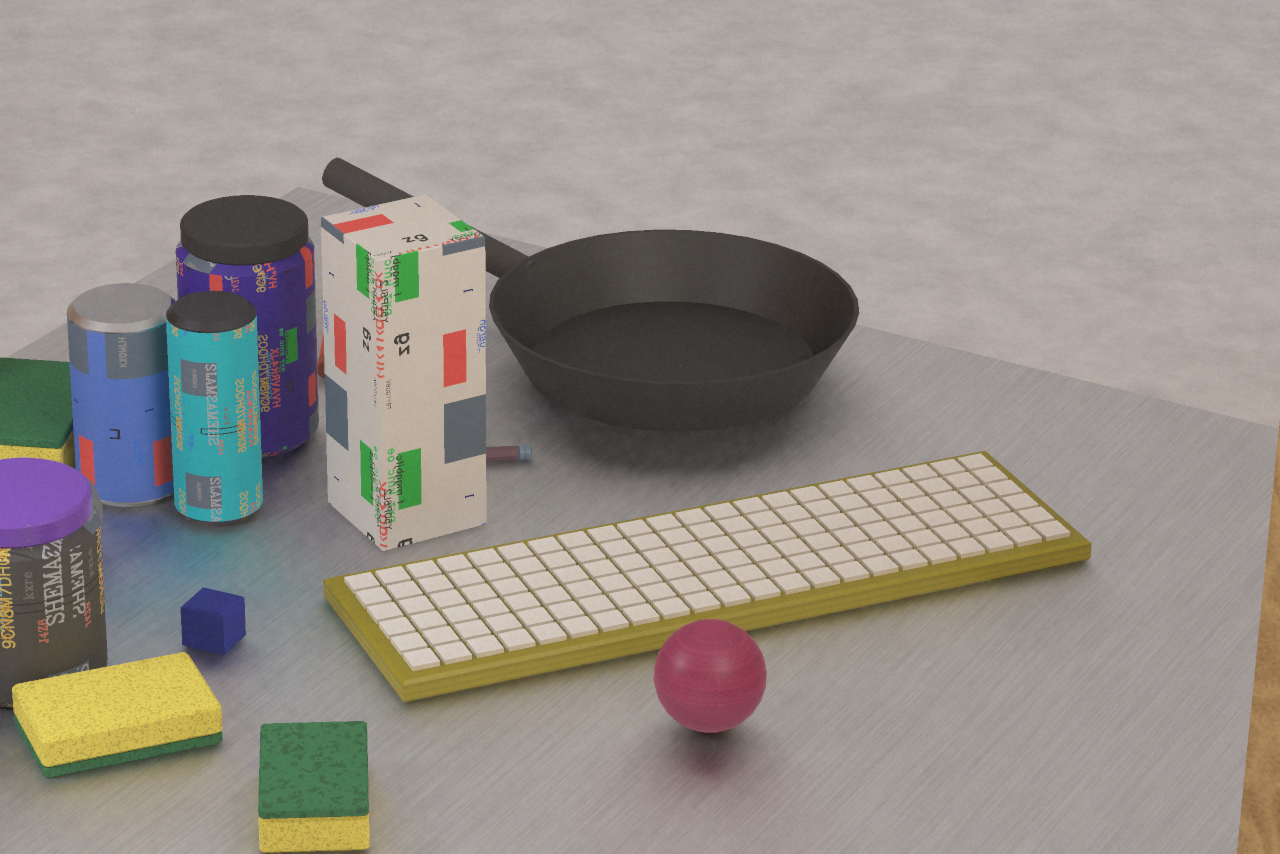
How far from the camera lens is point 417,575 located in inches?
86.28

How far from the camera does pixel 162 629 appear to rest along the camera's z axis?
2.165m

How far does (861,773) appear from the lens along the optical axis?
2.037 metres

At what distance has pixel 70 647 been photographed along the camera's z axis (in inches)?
81.71

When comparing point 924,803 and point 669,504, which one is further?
point 669,504

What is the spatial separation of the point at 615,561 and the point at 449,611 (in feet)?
0.369

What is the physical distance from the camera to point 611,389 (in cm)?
237.5

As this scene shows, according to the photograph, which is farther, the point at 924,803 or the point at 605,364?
the point at 605,364

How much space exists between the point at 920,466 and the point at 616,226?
6.505 feet

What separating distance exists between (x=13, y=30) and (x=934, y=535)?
279.9 centimetres

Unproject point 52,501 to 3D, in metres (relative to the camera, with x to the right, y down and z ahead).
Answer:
(-0.318, 0.040, 2.058)

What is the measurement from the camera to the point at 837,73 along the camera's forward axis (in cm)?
471.7

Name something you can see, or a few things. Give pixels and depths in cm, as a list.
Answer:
- can [214, 407]: 223.9 cm
- keyboard [698, 573]: 219.9 cm

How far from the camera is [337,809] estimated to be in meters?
1.948

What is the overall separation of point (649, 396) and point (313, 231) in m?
0.401

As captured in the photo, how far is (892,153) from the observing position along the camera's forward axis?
176.61 inches

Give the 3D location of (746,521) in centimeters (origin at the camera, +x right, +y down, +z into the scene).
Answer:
(6.3, 5.6, 225.7)
